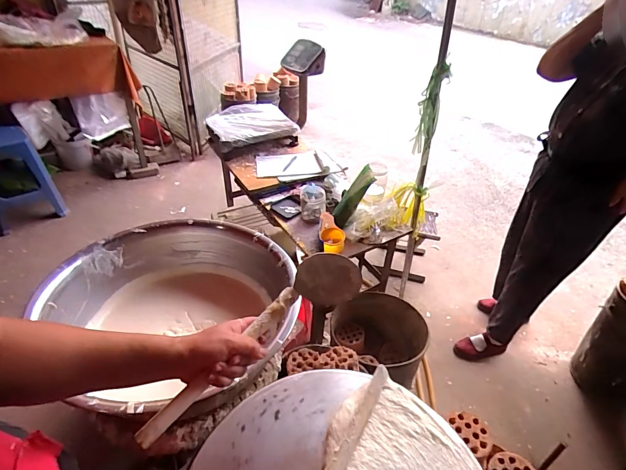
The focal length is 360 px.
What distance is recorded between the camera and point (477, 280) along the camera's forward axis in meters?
1.98

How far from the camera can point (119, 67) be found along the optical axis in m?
2.35

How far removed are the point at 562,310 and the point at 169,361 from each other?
2086mm

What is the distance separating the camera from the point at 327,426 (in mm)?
494

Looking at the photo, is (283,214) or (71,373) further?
(283,214)

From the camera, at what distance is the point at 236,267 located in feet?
3.44

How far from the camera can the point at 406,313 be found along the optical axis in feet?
3.95

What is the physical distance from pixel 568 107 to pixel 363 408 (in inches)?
49.97

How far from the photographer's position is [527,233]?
55.70 inches

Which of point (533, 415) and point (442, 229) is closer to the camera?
point (533, 415)

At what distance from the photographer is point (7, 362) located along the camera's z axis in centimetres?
37.5

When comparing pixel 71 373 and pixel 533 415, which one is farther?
pixel 533 415

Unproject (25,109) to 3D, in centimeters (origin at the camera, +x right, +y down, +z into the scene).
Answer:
(-180.0, -78.6, 225.7)

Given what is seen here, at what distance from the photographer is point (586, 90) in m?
1.17

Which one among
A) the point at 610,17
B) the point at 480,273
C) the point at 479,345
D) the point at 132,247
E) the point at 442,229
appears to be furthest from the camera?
the point at 442,229

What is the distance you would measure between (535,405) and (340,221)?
110.4 cm

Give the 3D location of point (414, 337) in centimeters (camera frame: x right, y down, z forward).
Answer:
(32.7, 32.8, 115.8)

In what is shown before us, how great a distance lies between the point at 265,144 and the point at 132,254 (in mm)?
895

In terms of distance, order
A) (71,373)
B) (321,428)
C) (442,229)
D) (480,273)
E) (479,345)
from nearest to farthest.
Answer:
1. (71,373)
2. (321,428)
3. (479,345)
4. (480,273)
5. (442,229)

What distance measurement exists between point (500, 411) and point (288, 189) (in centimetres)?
120.9

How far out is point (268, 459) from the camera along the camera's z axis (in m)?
0.47

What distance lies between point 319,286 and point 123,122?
253.5 centimetres

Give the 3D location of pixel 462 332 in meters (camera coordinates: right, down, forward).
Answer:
(0.702, 0.460, 1.695)
